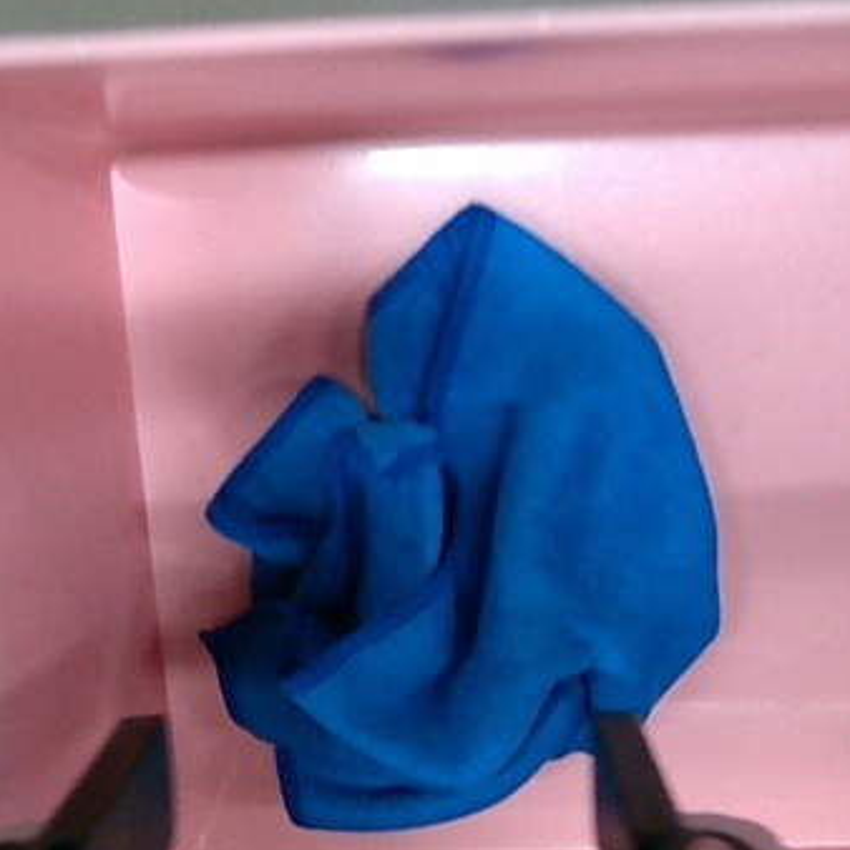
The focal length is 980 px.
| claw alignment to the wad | 21 mm right, 12 mm up |
